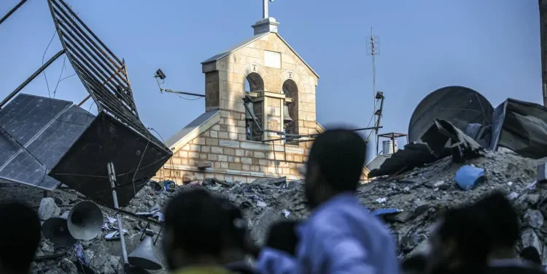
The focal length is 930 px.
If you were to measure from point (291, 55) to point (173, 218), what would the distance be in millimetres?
22778

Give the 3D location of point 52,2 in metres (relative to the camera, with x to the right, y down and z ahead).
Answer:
(-4.26, -2.59, 17.98)

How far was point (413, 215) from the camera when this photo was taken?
12.9 meters

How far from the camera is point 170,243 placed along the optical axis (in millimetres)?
3281

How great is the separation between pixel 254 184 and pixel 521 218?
1014 centimetres

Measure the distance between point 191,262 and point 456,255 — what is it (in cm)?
108

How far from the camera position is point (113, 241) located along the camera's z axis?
1590 centimetres

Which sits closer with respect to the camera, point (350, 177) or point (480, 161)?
point (350, 177)

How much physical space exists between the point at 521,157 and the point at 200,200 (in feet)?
39.0

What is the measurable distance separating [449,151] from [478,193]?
1.96m

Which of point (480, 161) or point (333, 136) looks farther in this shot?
point (480, 161)

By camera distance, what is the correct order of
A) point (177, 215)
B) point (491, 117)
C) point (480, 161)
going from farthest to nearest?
1. point (491, 117)
2. point (480, 161)
3. point (177, 215)

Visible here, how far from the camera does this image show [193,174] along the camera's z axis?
23.9 m

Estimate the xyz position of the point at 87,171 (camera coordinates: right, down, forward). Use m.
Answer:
(-3.14, 0.58, 15.75)

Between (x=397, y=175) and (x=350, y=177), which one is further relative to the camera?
(x=397, y=175)

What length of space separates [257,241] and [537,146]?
4849mm

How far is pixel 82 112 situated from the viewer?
1731cm

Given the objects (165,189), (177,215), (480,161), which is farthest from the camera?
(165,189)

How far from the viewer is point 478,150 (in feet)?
46.9

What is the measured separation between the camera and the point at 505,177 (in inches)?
532

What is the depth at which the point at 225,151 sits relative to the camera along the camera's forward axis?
2462 centimetres

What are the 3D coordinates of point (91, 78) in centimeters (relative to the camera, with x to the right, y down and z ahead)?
(-341, -109, 1744)

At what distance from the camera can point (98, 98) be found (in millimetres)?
16172
